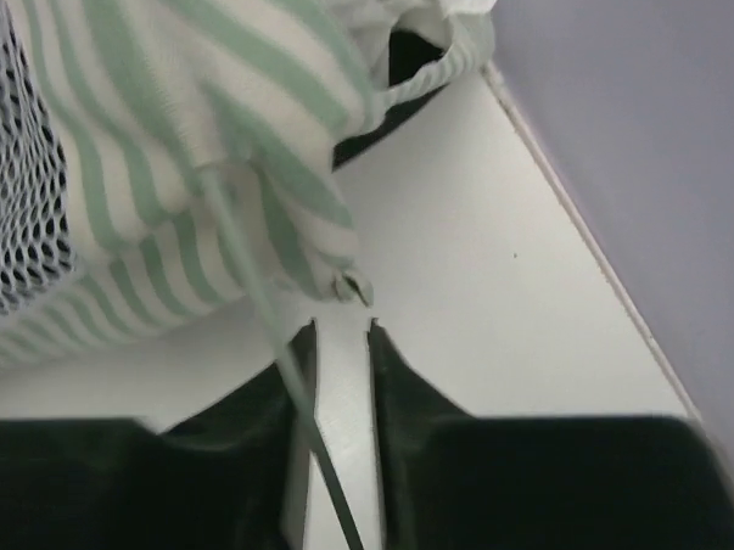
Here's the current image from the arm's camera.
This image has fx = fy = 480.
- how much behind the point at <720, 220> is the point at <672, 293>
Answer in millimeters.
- about 62 millimeters
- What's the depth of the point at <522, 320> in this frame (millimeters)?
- about 387 millimeters
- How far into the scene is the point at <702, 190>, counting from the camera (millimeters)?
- about 280 millimeters
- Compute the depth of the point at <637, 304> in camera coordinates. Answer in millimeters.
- about 381 millimeters
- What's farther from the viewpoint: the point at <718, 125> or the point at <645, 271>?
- the point at <645, 271>
